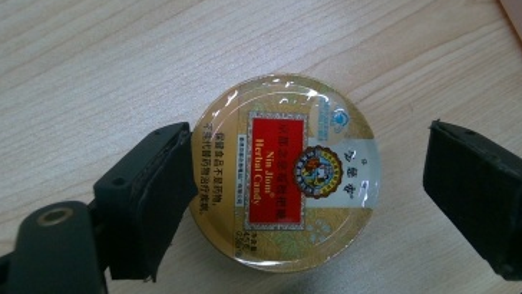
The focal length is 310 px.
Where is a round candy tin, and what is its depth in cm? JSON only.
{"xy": [287, 167], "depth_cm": 10.7}
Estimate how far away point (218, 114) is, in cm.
10.5
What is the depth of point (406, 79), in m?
0.139
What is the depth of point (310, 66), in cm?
13.4
